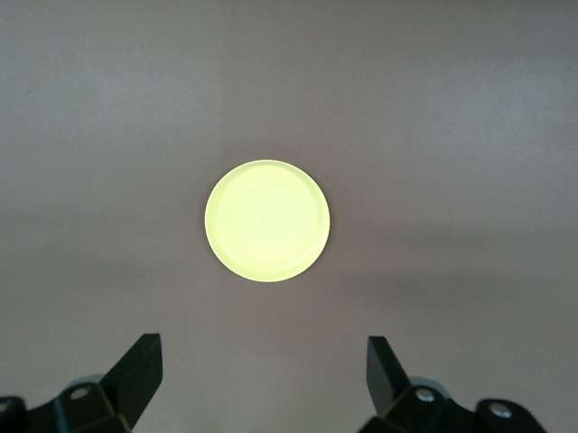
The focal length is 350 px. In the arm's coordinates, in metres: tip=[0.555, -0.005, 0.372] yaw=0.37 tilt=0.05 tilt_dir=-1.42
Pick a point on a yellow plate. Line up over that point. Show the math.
Yellow plate: at (267, 209)
Spot straight below the gripper: (284, 217)
Gap right in the image ≈ -0.024 m
Gap up in the image ≈ 0.012 m
Image right, in the arm's axes = (cos(yaw), sin(yaw)) = (cos(0.37), sin(0.37)) = (0.932, 0.362)
Image up, in the arm's axes = (-sin(yaw), cos(yaw)) = (-0.362, 0.932)
Move = gap right * image right + gap up * image up = -0.024 * (0.932, 0.362) + 0.012 * (-0.362, 0.932) = (-0.027, 0.002) m
New position = tip + move = (0.555, -0.005) + (-0.027, 0.002) = (0.528, -0.003) m
Distance to move = sqrt((-0.027)^2 + 0.002^2) = 0.027 m
Lined up to begin with (within 0.02 m)? 0.027 >= 0.02, so no
